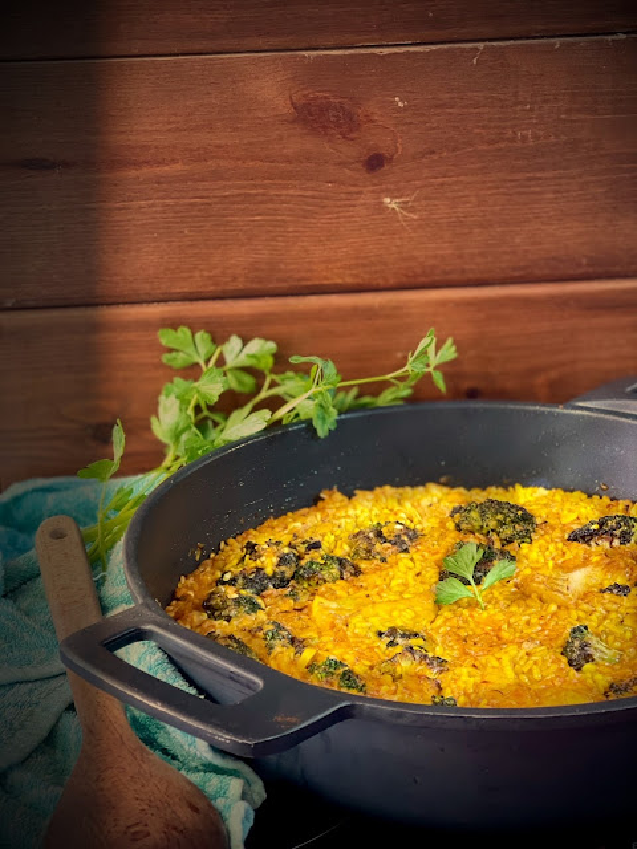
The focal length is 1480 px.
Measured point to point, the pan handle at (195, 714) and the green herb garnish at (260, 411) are 0.255 m apart.
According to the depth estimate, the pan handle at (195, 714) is 0.561 m from the camera.
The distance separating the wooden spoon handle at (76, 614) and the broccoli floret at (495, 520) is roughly 0.218 m.
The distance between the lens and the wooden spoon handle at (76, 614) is 0.690 m.
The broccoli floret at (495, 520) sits 0.757 m from the camera.
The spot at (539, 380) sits 0.911 m from the camera.
